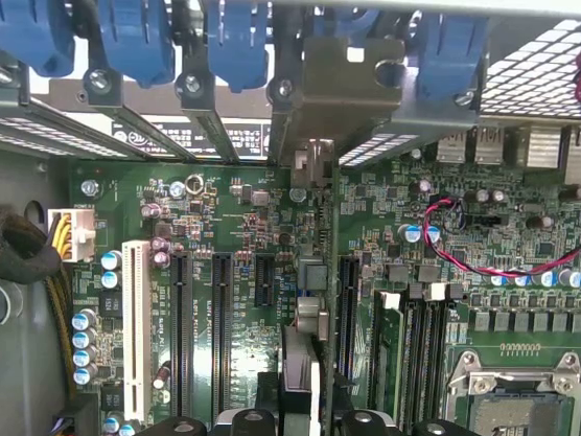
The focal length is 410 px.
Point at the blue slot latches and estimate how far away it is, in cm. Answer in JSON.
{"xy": [136, 42], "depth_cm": 7.5}
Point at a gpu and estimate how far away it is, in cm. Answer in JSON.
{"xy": [303, 383], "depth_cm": 12.8}
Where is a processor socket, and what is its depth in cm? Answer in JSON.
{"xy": [517, 402], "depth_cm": 21.7}
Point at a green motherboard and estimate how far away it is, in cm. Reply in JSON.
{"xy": [230, 220], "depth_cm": 20.2}
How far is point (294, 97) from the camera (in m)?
0.091
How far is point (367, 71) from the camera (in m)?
0.088
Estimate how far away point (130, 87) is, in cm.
9.0
